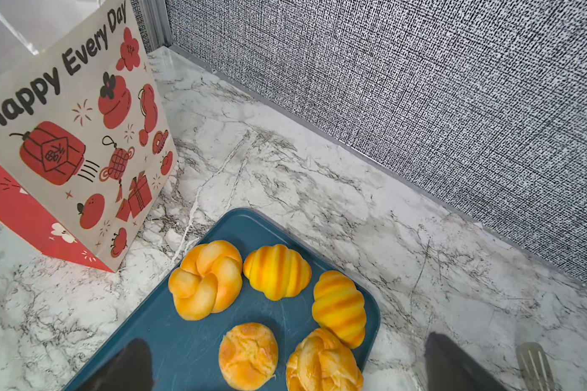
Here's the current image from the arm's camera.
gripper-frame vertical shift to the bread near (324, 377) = 8.6 inches down
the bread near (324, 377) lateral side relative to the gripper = Right
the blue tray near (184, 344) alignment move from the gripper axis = 5.1 inches left; 8.6 inches down
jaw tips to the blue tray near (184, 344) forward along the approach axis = 6.7 inches
